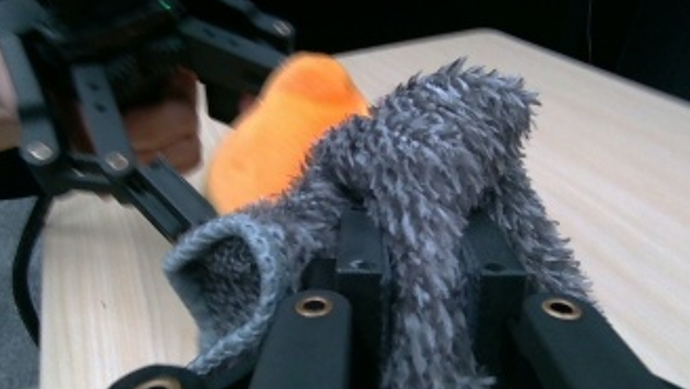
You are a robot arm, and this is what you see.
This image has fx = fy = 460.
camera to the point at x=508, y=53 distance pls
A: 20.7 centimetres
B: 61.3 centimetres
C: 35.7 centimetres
B: 61.3 centimetres
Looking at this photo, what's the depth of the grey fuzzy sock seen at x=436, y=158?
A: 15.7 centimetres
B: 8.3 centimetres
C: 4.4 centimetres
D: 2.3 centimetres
B: 8.3 centimetres
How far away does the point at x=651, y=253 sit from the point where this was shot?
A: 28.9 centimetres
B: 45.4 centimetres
A: 28.9 centimetres
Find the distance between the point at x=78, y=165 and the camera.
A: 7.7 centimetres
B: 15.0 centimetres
B: 15.0 centimetres
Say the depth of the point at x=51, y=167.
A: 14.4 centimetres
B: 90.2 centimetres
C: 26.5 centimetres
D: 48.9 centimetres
A: 14.4 centimetres
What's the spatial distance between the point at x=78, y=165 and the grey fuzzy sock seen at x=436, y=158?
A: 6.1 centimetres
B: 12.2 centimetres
B: 12.2 centimetres
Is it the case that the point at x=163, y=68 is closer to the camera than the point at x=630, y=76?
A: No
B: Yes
B: Yes
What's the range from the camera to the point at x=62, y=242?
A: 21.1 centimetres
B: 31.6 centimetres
B: 31.6 centimetres
